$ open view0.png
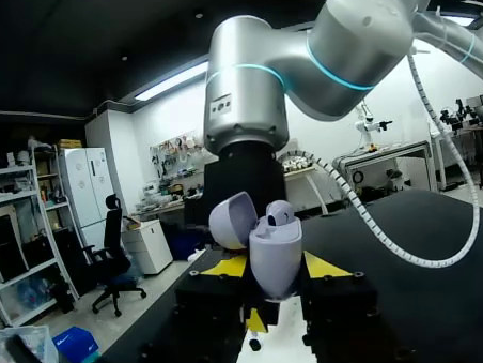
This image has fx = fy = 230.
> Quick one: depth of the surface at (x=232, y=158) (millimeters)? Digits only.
216
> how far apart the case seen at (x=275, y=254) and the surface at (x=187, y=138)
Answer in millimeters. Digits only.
3498
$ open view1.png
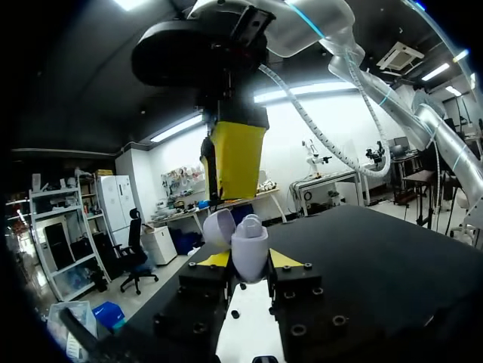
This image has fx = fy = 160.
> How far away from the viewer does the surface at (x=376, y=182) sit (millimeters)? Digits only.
2788
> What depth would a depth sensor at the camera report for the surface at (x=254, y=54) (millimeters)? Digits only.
79
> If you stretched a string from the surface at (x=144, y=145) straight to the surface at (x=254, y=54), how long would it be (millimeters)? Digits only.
4321
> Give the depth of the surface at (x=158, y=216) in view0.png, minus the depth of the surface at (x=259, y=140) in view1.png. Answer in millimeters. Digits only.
3335
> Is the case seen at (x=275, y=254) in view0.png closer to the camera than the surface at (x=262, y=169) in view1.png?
yes
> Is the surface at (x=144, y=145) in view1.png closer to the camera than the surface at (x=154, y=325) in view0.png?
no
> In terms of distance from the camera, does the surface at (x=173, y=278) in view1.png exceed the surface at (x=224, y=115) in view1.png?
yes
